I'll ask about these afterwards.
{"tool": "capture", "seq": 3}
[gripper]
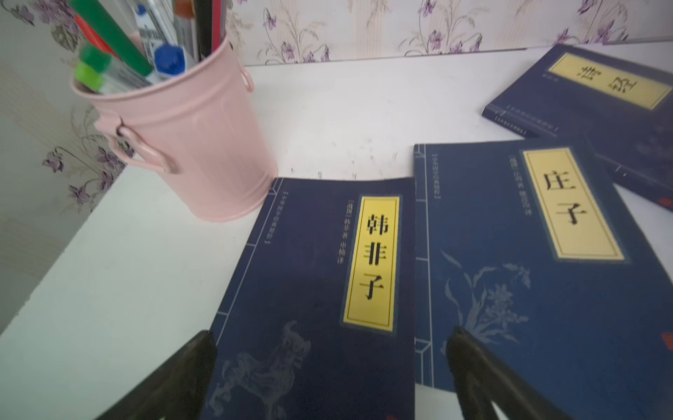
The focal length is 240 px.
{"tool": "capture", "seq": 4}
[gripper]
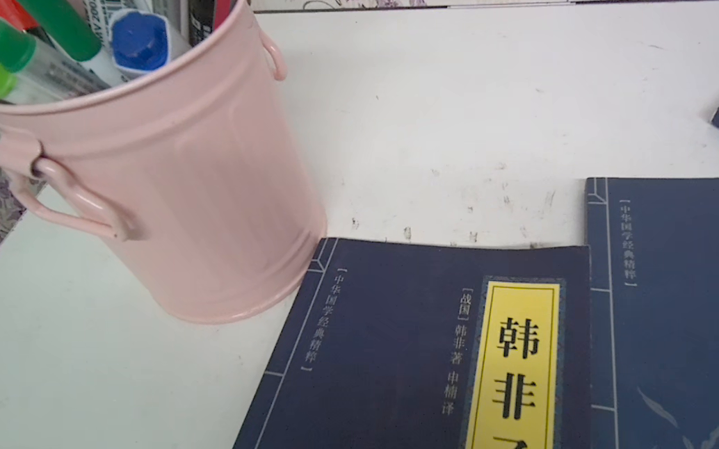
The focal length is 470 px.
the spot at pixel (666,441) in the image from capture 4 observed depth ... 14.8 cm
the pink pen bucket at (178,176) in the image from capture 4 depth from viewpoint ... 17.5 cm
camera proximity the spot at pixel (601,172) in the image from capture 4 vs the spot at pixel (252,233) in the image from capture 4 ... The spot at pixel (252,233) in the image from capture 4
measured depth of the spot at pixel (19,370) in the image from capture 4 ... 25.4 cm
